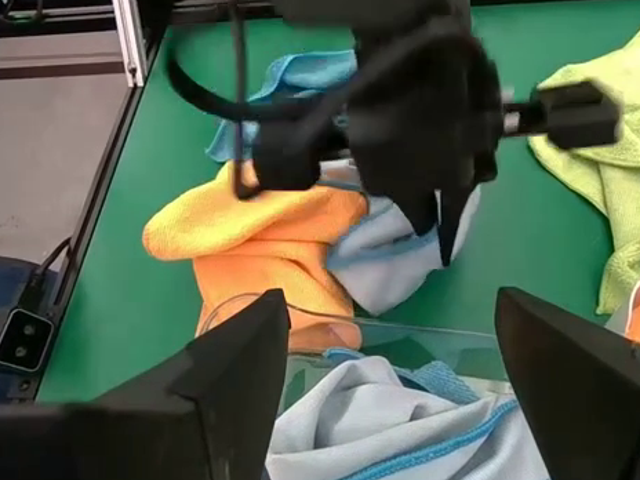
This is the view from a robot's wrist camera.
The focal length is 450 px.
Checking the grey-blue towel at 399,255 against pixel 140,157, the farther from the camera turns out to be pixel 140,157.
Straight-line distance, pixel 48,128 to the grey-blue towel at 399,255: 1850 mm.
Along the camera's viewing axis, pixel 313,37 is 541 mm out.
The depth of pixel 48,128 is 1771 mm.
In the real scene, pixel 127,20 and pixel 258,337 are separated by 566 mm, point to point.
